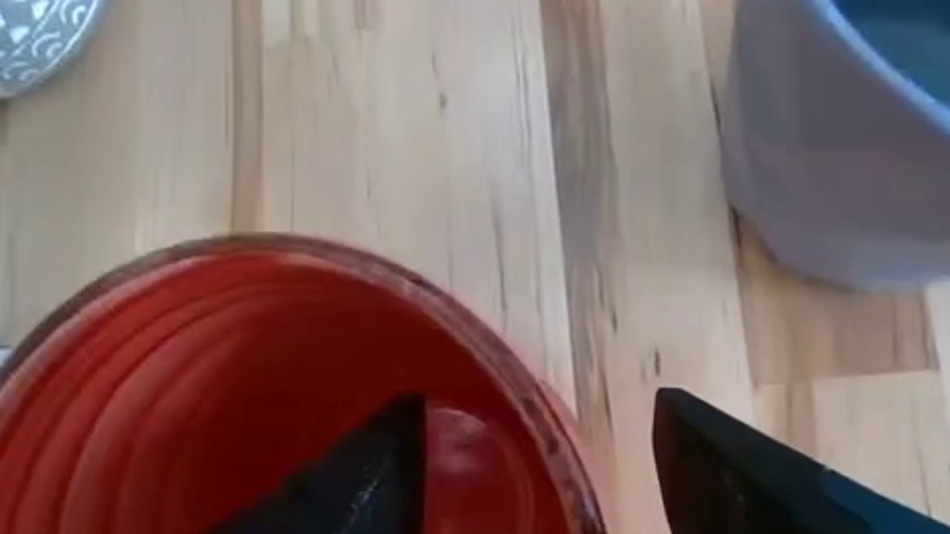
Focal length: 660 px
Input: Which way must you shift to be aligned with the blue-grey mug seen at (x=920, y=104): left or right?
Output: right
